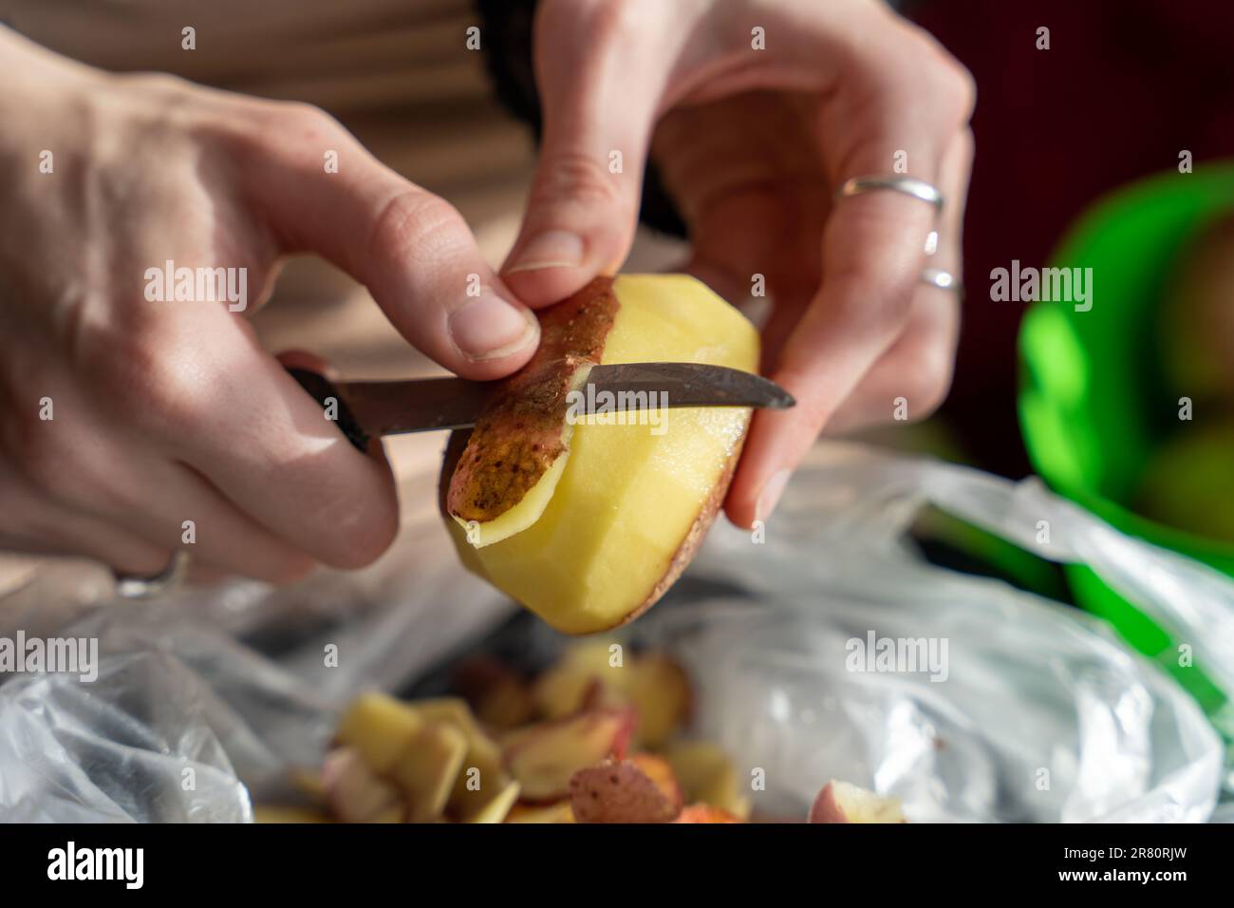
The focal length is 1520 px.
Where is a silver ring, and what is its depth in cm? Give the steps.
Location: (893, 185)
Opposite edges: (840, 183), (942, 193)
Apparent span = √((942 - 840)² + (193 - 183)²) = 102 px
Real span ≈ 2.2 cm
Distance = focal length × real span / apparent span = 1520 × 2.2 / 102 = 32.8 cm
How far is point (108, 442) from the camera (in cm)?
30.1
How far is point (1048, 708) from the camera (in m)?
0.355
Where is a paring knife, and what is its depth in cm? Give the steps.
Location: (473, 395)
Opposite edges: (321, 403), (788, 391)
Apparent span = √((788 - 321)² + (403 - 391)²) = 467 px
Real span ≈ 8.7 cm
Distance = focal length × real span / apparent span = 1520 × 8.7 / 467 = 28.3 cm
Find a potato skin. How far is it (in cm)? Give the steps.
Location: (532, 409)
Opposite edges: (465, 520), (608, 278)
Apparent span = √((608 - 465)² + (520 - 278)²) = 281 px
Real span ≈ 4.9 cm
Distance = focal length × real span / apparent span = 1520 × 4.9 / 281 = 26.5 cm
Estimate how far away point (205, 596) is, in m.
0.390
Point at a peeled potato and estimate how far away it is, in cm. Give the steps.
Location: (603, 471)
Opposite edges: (521, 602), (694, 280)
Apparent span = √((694 - 521)² + (602 - 280)²) = 366 px
Real span ≈ 6.6 cm
Distance = focal length × real span / apparent span = 1520 × 6.6 / 366 = 27.4 cm
